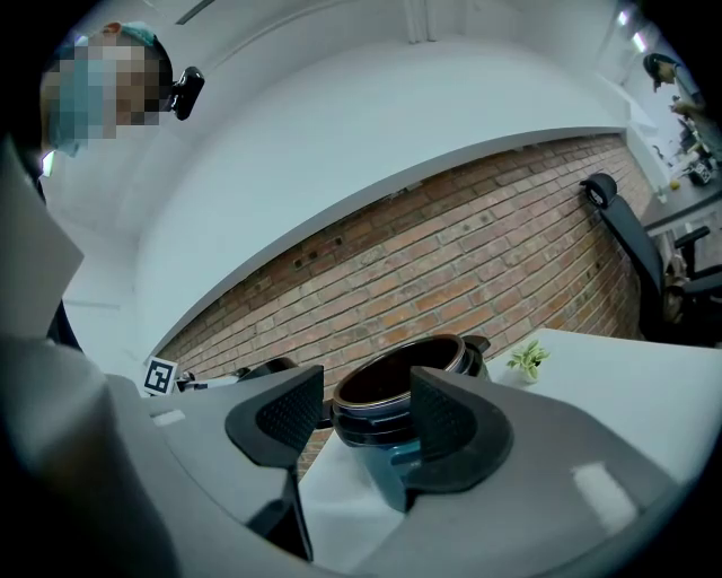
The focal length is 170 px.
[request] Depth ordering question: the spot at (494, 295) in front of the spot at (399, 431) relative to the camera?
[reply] No.
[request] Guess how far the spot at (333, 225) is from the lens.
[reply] ~65.9 cm.
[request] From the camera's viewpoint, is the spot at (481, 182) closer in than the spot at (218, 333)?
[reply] Yes.
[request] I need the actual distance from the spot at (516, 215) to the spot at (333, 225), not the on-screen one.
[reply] ~72.9 cm.
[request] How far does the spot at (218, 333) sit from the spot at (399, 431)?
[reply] ~105.5 cm.
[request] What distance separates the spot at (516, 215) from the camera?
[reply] ~49.9 cm.
